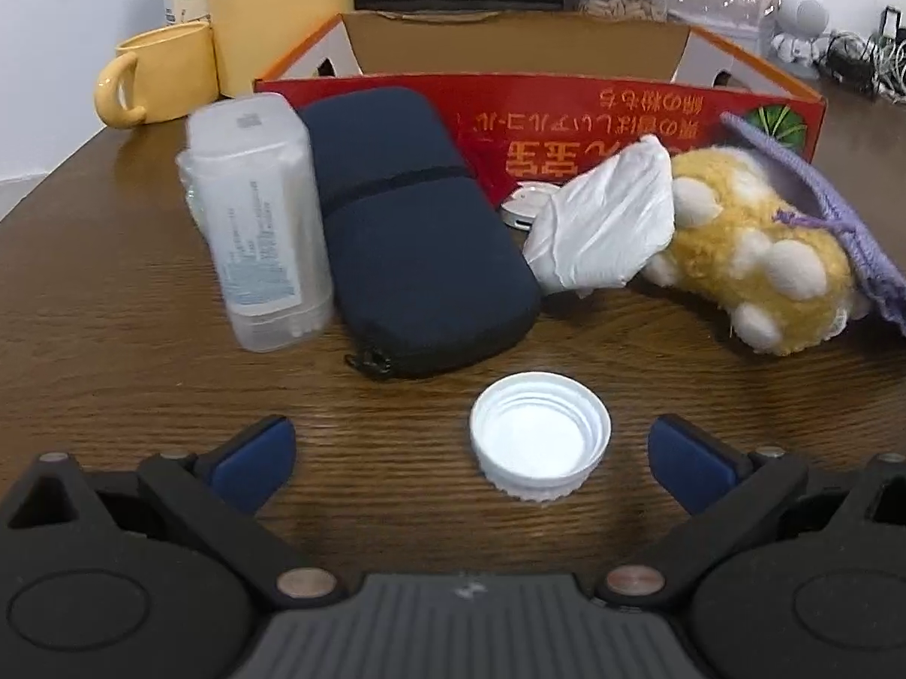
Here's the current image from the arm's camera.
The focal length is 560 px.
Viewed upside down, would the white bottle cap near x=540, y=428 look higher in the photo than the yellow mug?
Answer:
Yes
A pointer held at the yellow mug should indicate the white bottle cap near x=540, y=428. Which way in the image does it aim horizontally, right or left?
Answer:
Right
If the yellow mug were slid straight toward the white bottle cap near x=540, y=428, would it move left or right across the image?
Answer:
Right
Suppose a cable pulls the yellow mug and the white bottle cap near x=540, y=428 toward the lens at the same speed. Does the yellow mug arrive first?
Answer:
No
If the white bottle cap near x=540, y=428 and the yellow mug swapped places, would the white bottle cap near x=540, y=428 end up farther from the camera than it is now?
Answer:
Yes
